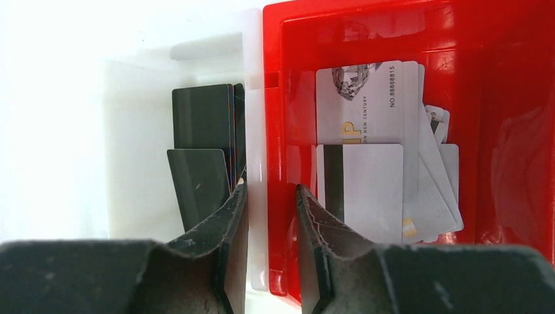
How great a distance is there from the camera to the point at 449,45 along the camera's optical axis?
0.156 meters

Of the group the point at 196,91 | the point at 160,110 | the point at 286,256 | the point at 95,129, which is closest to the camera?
the point at 286,256

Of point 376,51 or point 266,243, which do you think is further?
point 376,51

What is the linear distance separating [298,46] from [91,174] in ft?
0.856

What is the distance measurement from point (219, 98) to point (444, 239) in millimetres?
182

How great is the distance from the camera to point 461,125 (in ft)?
0.545

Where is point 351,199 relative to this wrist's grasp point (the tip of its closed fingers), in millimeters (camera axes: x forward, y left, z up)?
(36, -51, -10)

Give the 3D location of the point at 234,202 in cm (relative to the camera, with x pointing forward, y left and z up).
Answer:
(11.4, 1.7, -1.8)

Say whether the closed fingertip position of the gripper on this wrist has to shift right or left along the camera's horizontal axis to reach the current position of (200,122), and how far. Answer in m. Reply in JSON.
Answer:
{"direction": "left", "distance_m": 0.058}

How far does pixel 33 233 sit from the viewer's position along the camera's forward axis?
1.103ft

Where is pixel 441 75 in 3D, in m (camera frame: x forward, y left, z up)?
(0.167, -0.099, 0.049)

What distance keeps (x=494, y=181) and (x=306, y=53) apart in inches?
4.73

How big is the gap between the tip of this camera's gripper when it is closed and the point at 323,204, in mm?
56

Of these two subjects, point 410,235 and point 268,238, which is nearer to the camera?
point 268,238

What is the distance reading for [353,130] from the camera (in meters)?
0.183

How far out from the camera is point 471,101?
0.532 ft

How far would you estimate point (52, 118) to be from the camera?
0.303m

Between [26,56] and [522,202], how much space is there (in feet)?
1.457

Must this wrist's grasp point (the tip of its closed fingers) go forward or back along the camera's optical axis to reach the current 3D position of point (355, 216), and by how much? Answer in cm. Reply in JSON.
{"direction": "forward", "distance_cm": 3.6}

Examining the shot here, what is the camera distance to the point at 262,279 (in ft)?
0.466

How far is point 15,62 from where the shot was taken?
12.40 inches

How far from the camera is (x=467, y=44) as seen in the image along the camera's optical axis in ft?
0.502

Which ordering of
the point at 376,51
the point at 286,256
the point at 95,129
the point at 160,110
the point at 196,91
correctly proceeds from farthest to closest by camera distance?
the point at 95,129 → the point at 160,110 → the point at 196,91 → the point at 376,51 → the point at 286,256

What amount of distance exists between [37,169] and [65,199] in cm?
5.3

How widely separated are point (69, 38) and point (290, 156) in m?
0.284

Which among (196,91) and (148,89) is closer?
(196,91)

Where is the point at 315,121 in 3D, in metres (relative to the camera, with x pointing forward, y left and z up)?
(0.189, -0.027, 0.025)
